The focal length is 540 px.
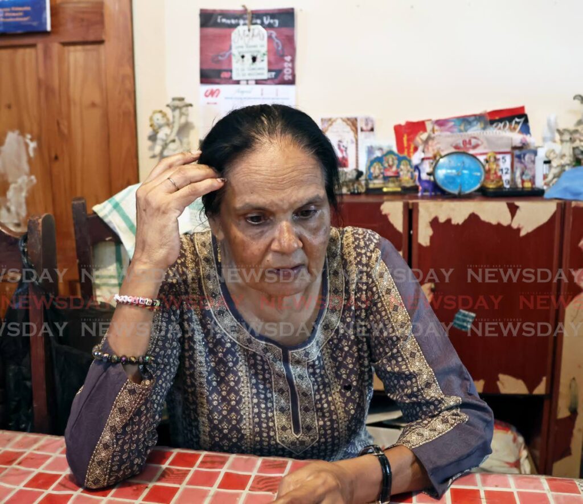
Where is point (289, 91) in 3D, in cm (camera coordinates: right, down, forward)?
(-1, -70, 237)

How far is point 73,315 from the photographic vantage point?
5.30 feet

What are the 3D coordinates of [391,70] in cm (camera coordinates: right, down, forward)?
(43, -77, 231)

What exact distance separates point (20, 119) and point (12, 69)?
0.23 metres

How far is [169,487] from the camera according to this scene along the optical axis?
93cm

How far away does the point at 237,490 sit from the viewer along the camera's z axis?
0.90 m

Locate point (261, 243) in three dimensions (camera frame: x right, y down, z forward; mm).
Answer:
(-62, -17, 1105)

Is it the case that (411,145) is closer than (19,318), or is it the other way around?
(19,318)

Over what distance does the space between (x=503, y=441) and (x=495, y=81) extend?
144cm

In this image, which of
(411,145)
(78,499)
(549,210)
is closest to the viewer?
(78,499)

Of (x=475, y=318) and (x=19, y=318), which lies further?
(x=475, y=318)

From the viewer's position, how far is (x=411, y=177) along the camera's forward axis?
2.27 meters

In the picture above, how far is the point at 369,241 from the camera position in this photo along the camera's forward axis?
133 centimetres

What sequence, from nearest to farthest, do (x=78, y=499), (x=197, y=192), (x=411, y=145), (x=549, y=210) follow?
(x=78, y=499), (x=197, y=192), (x=549, y=210), (x=411, y=145)

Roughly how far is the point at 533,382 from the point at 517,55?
1.32m

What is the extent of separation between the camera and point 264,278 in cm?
113

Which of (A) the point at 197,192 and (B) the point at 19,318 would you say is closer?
(A) the point at 197,192

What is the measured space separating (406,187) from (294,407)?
1.31 metres

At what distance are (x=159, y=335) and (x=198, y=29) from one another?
1.69 meters

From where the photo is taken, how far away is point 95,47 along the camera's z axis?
2.39 metres

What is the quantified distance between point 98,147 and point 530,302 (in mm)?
1931

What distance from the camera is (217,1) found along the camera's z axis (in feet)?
7.69

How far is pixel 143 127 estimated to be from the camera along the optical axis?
2.46 meters
